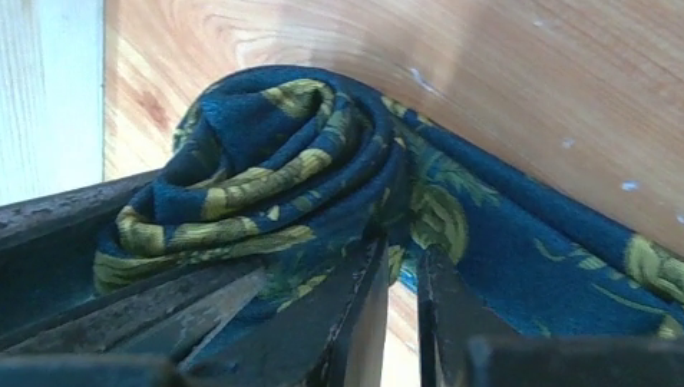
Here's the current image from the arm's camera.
- what is the distance from camera to the roll at <253, 169> minus the distance to the point at <290, 317>
Measure in cm.
- 2.7 centimeters.
- Find the depth of the point at <20, 316>. Measure in cm.
- 11.0 centimeters.
- I want to know how far the point at <53, 141> is from the camera. Measure in cm.
- 25.7 centimeters.
- Given the point at <403, 39> and the point at <108, 238>, return the one farther from the camera.
- The point at <403, 39>.
- What distance separates the roll at <253, 169> from the flat length at <627, 267>, in cm?
- 7.8 centimeters.
- how far is the point at <20, 316> from the point at <108, 238> in real life
Measure in cm.
- 1.8 centimeters.
- distance camera the flat length at <627, 267>
Measure in cm.
- 11.9 centimeters.
